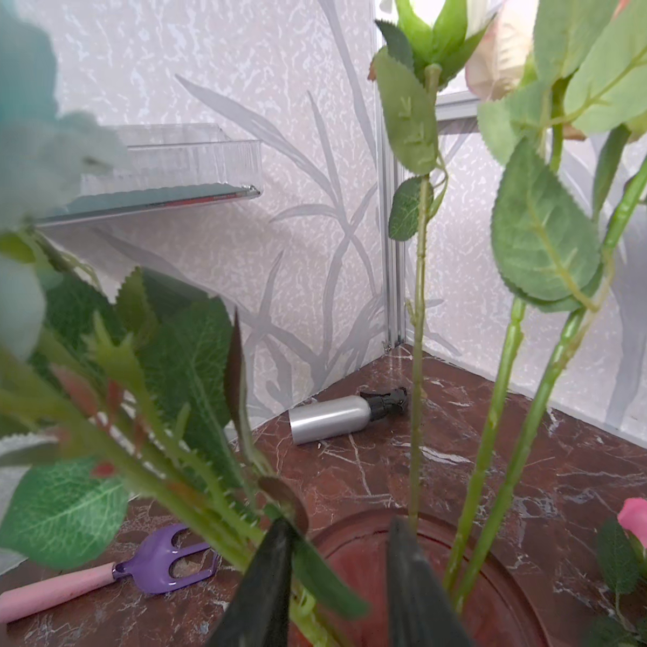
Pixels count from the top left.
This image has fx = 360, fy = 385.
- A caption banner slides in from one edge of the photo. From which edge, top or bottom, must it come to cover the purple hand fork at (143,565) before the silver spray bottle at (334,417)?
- bottom
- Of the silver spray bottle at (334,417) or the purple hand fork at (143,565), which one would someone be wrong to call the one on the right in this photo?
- the purple hand fork
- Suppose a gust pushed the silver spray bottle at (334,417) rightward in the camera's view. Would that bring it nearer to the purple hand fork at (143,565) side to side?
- no
